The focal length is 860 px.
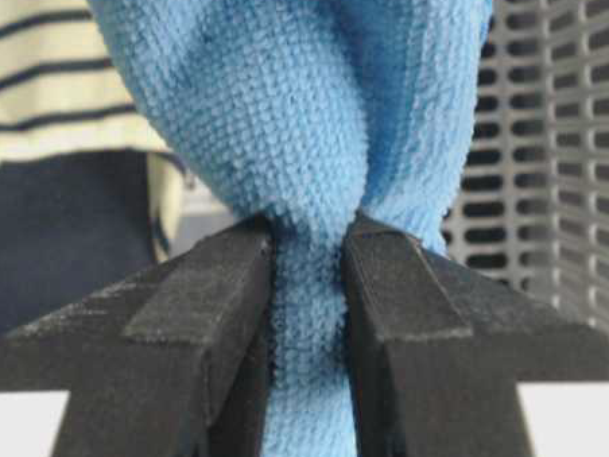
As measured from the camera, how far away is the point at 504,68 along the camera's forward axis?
421 mm

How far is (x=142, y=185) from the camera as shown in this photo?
36.1cm

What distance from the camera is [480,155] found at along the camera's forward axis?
43.8 cm

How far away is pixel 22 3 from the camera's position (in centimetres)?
33.3

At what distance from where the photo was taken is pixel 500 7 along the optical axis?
419mm

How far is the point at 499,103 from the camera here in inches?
16.75

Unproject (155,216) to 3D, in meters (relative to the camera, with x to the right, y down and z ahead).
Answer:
(-0.062, -0.005, 0.358)

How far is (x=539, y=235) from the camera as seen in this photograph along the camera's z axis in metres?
0.433

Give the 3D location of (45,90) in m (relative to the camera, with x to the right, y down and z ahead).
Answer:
(-0.098, -0.052, 0.325)

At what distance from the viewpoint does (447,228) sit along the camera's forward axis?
0.437 m

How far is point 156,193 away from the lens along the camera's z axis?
0.354 metres

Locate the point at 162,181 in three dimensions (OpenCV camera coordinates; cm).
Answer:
(-5.8, -1.9, 34.9)
